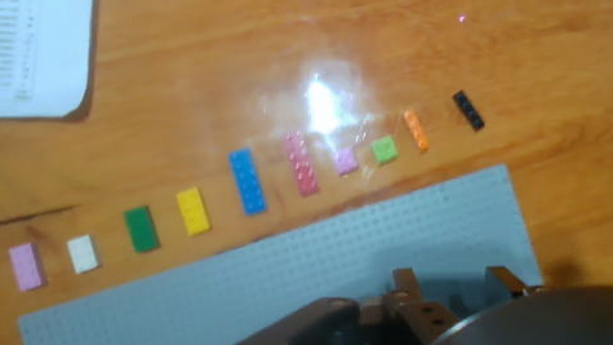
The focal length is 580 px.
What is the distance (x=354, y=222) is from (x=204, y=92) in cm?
15.2

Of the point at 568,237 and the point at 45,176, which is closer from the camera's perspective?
the point at 568,237

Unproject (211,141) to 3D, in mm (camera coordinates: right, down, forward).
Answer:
(-73, -24, 454)

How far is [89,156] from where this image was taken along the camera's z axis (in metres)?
0.460

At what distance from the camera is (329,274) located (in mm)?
443

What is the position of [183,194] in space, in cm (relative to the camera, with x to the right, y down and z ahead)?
(-9.1, 1.6, 44.5)

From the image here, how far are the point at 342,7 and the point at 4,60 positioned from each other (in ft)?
0.850

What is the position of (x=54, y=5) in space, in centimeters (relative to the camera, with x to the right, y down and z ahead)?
(-19.0, -12.7, 46.1)

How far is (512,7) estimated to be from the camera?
0.439m

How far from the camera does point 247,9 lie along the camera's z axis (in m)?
0.454

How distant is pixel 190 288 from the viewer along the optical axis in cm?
45.0

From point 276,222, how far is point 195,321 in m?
0.094

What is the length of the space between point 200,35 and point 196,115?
62 mm

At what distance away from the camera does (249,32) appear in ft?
1.487

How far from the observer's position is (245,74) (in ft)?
1.486

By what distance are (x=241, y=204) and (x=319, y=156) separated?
0.069m

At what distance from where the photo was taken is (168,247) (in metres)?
0.454

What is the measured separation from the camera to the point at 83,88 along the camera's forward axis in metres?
0.456

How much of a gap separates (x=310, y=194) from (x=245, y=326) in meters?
0.109
